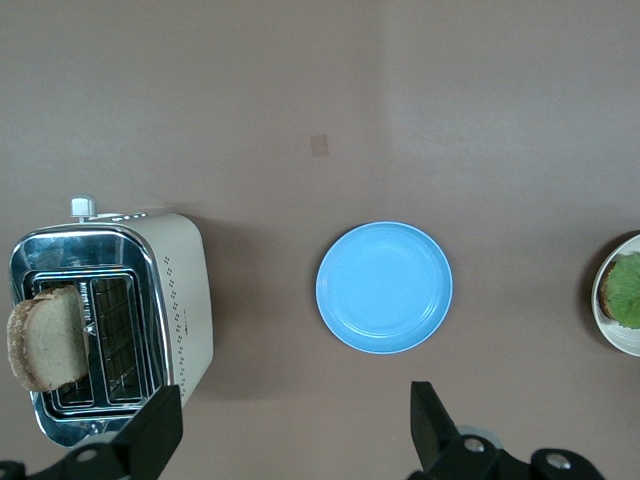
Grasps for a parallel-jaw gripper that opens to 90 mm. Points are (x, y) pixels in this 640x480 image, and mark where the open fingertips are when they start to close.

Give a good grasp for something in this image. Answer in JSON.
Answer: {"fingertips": [[391, 281], [443, 249]]}

